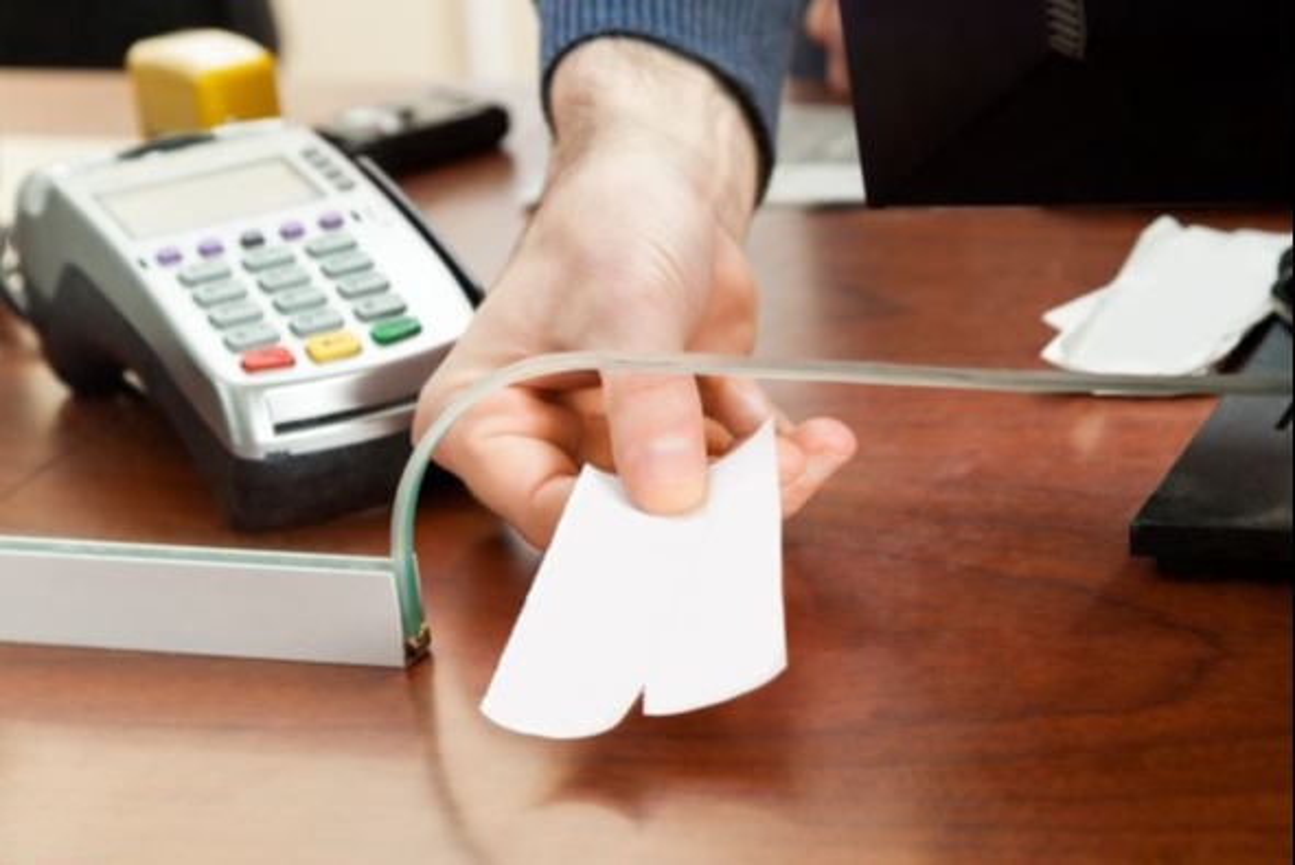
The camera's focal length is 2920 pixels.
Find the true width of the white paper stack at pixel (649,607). 7.4cm
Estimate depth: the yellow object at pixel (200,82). 134.5cm
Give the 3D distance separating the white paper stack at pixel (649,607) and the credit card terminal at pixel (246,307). 23.4cm
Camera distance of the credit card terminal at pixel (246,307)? 100.9cm
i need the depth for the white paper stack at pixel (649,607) 84.6cm
